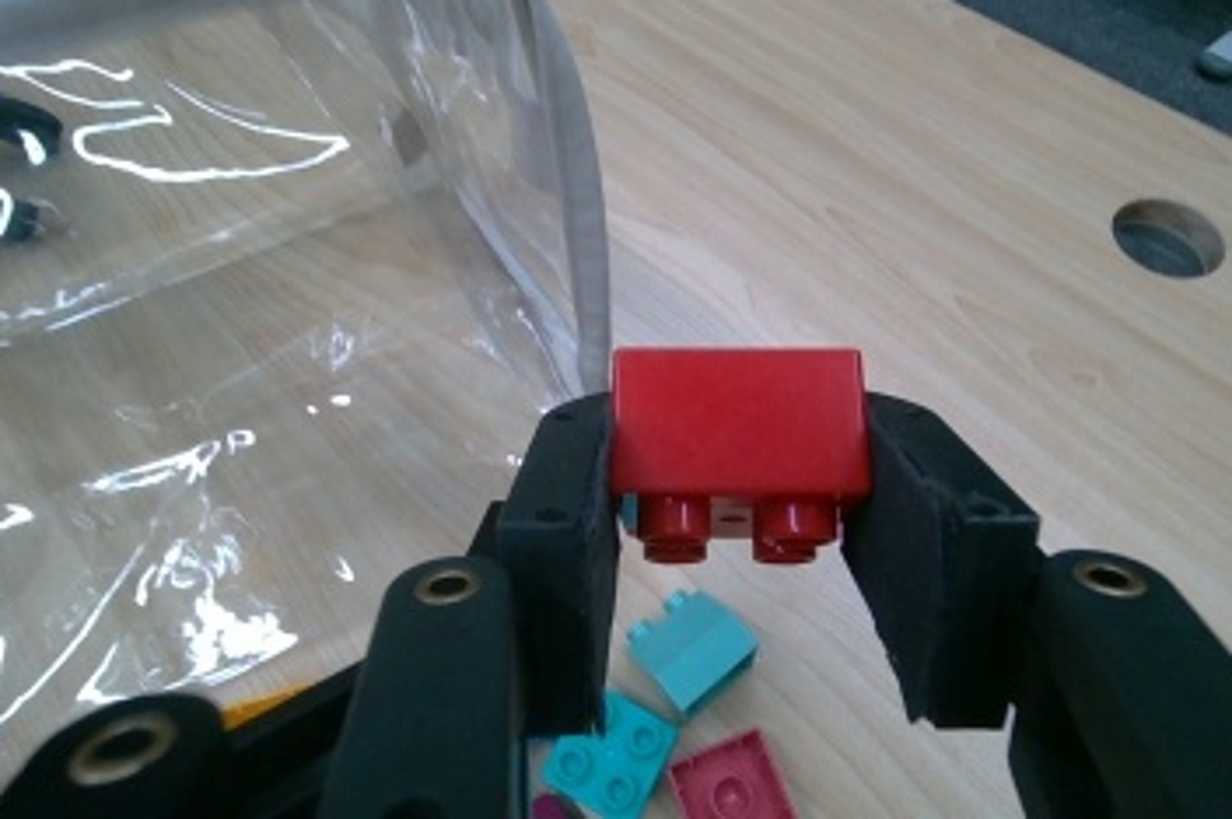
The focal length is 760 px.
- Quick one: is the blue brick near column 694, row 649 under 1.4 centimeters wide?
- No
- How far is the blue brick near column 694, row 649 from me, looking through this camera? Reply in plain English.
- The distance from the camera to the blue brick near column 694, row 649 is 0.234 meters.
